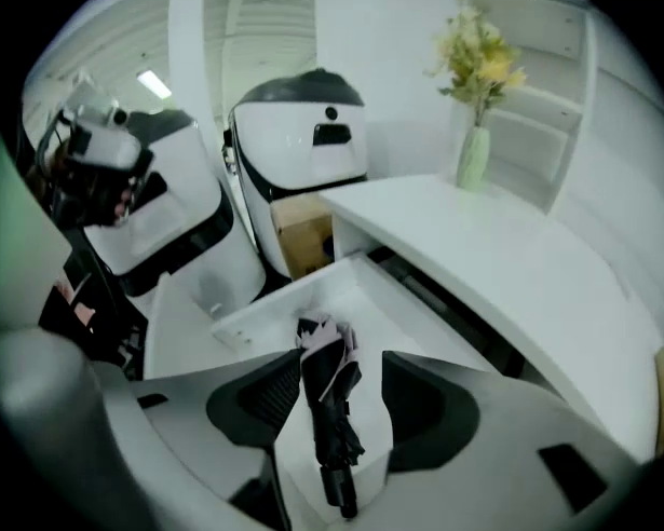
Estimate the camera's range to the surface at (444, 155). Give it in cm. Depth: 51.2 cm.
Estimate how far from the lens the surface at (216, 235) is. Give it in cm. Approximately 52.3 cm.
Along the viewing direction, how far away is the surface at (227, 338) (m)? It's 0.246 m away.
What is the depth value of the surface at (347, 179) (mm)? Its depth is about 706 mm.
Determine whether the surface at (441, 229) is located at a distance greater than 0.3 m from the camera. No.
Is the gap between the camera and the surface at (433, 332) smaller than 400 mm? Yes.
